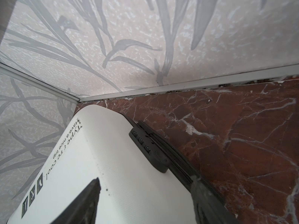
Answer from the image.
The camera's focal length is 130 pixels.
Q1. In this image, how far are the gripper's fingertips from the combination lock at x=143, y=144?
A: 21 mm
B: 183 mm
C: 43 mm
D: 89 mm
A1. D

